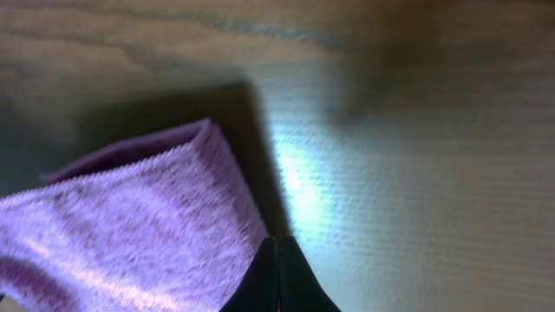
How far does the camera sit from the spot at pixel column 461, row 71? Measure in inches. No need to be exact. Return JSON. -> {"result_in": 4}
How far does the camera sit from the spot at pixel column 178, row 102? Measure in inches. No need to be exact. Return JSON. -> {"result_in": 5}
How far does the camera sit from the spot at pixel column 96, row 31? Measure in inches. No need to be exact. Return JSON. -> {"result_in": 5}
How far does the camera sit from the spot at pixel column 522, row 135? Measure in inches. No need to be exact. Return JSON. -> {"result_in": 4}
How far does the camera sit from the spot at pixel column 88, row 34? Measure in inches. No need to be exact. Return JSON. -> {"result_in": 5}
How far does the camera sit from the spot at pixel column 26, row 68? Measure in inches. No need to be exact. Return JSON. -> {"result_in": 6}
